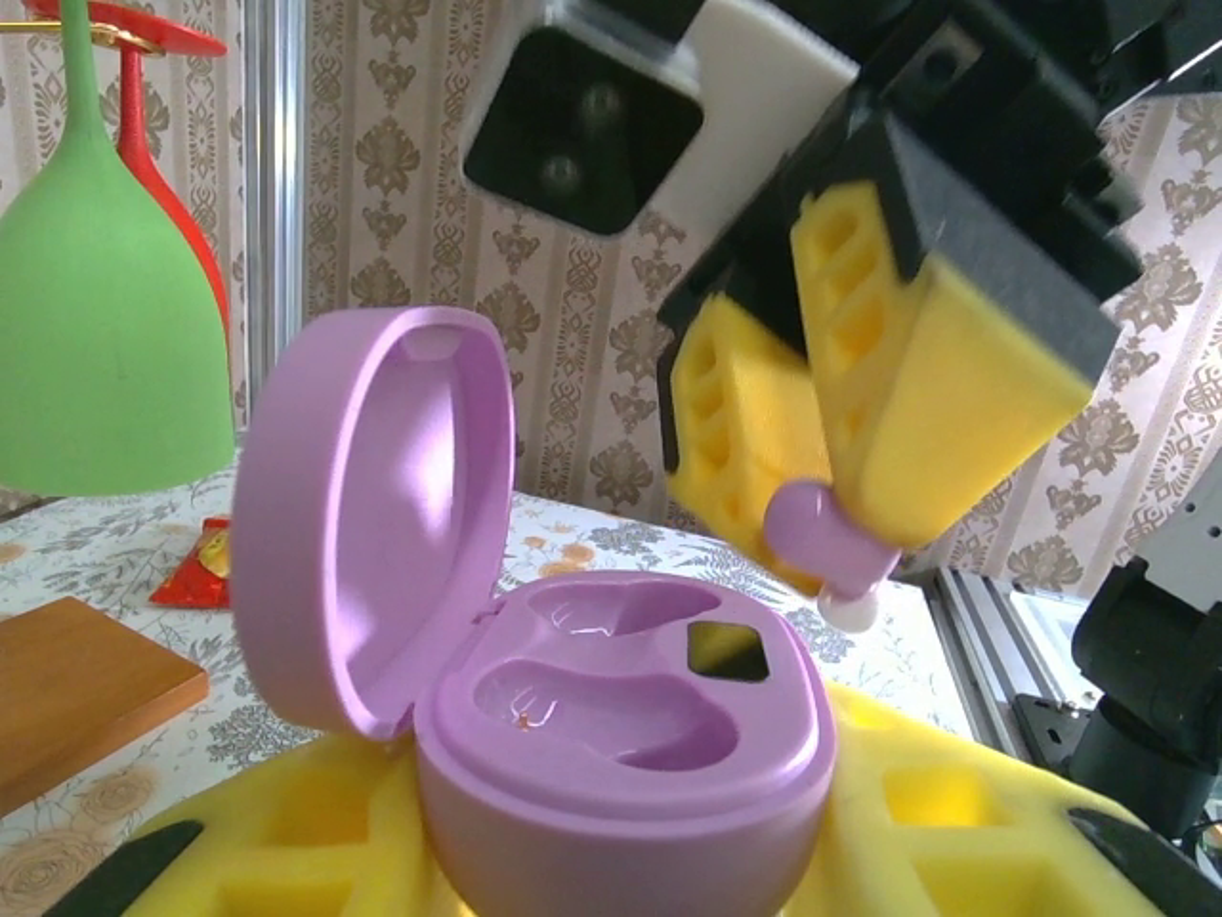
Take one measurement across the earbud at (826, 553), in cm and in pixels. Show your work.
Actual size ≈ 2.4 cm
Endpoints: (771, 502), (879, 602)
Apparent size = √((879 - 771)² + (602 - 502)²) = 147 px
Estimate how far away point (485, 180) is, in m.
0.16
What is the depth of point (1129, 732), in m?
0.40
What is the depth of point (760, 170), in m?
0.17
